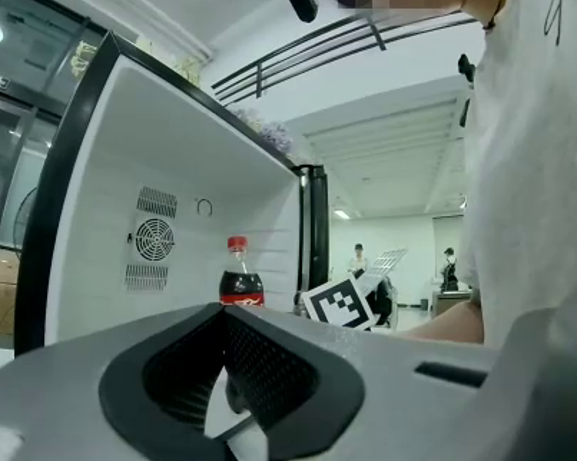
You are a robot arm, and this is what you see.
I need to know if the point at (262, 89) is closer than 1 m to the camera. Return JSON.
Answer: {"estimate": false}
How far is the point at (298, 42) from where the picture was taken? [m] Return JSON.
Answer: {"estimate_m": 2.27}
Give me the depth of the point at (145, 5). [m] Return JSON.
Answer: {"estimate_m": 1.78}
What's the length of the vector from the point at (145, 5) to the point at (204, 6)? [m] Return JSON.
Answer: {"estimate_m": 1.00}
In this picture, how far from the camera is the point at (204, 6)? [m] Return JSON.
Answer: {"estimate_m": 2.28}
Q: distance between the point at (262, 89) and the point at (285, 120)? [m] Return JSON.
Answer: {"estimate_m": 0.77}
